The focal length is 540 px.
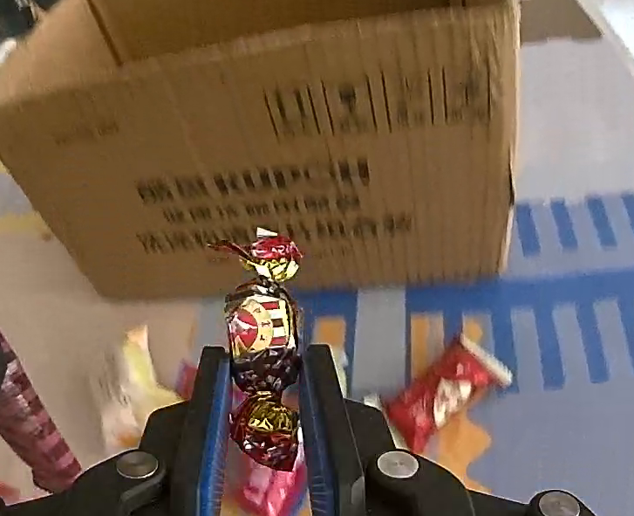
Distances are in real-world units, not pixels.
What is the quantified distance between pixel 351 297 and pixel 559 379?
0.382 feet

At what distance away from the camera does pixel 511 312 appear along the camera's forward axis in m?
0.259

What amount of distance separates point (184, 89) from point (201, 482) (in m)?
0.149

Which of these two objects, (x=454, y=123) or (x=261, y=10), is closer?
(x=454, y=123)

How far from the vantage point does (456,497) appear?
0.073 metres

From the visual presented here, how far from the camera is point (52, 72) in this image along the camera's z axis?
0.855 feet

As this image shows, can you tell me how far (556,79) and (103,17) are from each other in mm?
333

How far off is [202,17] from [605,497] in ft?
1.118

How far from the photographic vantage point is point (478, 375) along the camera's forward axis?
22.9 centimetres

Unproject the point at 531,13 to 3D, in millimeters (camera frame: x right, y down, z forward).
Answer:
(208, -224, 441)

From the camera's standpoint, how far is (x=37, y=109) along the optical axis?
0.195 meters

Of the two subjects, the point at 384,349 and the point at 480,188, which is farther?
the point at 384,349

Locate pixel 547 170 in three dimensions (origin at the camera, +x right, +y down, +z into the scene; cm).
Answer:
(14.5, -5.2, 31.3)

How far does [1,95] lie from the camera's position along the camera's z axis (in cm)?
21.7

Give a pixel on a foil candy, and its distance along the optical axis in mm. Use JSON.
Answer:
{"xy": [262, 328], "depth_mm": 115}

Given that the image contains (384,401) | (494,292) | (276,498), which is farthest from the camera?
(494,292)

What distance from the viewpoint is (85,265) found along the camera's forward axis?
0.283m

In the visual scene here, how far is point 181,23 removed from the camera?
0.311 meters
